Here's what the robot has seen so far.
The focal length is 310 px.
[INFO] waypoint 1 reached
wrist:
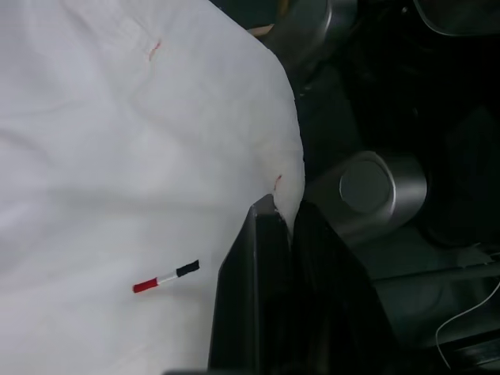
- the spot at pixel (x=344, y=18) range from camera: 0.347 m
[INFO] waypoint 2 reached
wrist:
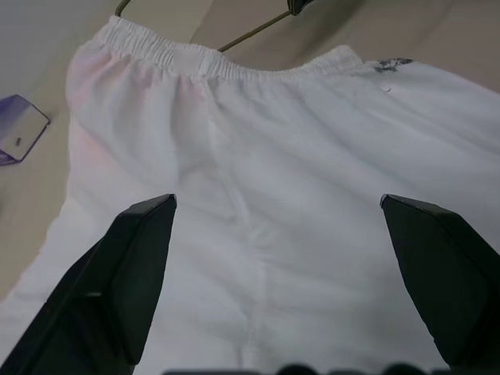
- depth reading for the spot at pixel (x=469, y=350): 0.065 m
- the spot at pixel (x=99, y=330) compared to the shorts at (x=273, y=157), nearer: the spot at pixel (x=99, y=330)
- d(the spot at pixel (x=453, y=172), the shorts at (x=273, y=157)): 0.129 m
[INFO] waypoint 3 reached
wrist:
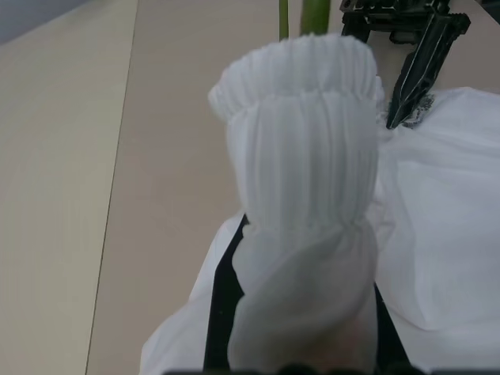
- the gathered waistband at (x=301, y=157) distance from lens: 0.075 m
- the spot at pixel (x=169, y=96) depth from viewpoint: 0.367 m
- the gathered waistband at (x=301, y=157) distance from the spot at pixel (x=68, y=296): 0.287 m
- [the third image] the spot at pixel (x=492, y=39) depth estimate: 0.251 m
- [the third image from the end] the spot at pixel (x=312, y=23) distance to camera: 0.366 m
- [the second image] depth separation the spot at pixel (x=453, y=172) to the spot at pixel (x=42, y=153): 0.234 m
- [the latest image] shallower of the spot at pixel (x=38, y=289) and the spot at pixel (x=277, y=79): the spot at pixel (x=277, y=79)
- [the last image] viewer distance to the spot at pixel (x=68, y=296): 0.276 m
